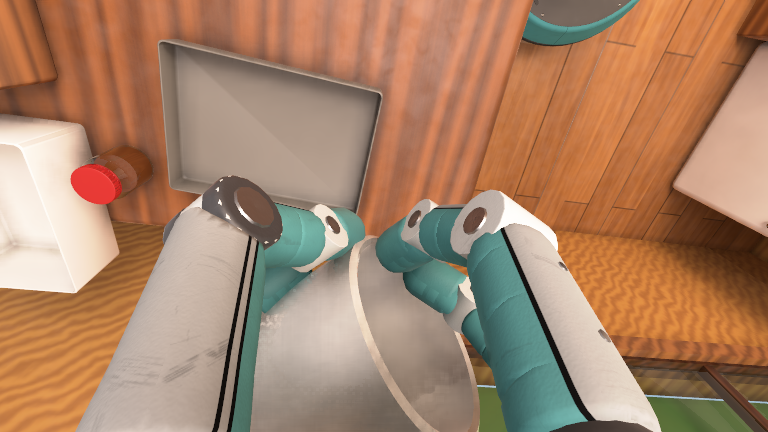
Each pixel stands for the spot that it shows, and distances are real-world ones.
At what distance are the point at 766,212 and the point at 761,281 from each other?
61.3 centimetres

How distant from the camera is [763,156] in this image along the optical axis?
126.6 centimetres

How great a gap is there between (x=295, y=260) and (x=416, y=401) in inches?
3.80

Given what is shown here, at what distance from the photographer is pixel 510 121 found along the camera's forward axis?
4.757ft

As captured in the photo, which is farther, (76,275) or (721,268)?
(721,268)

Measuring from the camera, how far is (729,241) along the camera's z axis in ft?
5.98

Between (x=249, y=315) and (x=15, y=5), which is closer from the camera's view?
(x=249, y=315)

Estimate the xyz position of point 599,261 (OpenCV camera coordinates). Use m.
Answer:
(0.987, 0.208, 1.522)

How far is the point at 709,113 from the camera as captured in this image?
57.83 inches

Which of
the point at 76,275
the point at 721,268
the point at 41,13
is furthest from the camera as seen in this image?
the point at 721,268

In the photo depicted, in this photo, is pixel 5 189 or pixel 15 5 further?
pixel 5 189

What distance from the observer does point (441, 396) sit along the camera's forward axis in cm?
13.9

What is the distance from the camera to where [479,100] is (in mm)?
624

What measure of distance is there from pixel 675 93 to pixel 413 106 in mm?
1467

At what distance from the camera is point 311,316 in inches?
4.09

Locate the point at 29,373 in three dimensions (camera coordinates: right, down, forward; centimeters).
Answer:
(-77.2, 34.3, 72.4)

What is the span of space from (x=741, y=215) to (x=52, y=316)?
2327 mm

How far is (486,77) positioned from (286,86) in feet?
1.19

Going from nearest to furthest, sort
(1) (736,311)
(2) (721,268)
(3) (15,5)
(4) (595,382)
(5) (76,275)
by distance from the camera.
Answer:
1. (4) (595,382)
2. (3) (15,5)
3. (5) (76,275)
4. (1) (736,311)
5. (2) (721,268)

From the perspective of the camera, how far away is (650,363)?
100.0cm

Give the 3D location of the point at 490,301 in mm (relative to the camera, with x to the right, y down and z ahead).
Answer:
(19, 15, 59)

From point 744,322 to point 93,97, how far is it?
2.12 metres

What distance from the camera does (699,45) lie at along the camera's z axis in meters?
1.33
